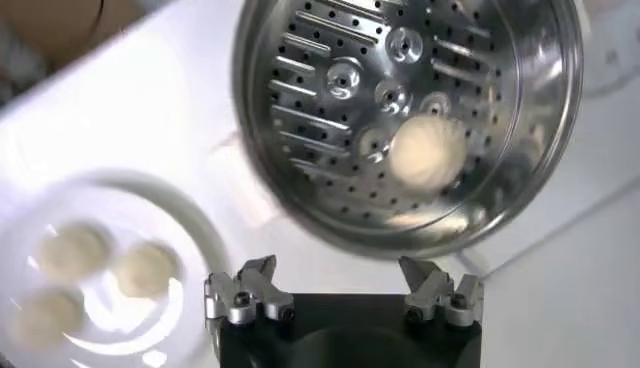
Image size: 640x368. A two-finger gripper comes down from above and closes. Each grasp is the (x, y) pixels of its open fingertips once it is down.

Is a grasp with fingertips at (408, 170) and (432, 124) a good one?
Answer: No

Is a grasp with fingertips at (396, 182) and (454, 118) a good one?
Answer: Yes

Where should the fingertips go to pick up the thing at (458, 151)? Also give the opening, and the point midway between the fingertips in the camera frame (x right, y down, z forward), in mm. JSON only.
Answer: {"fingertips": [[413, 194], [436, 108]], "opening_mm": 90, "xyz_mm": [104, -34, 335]}

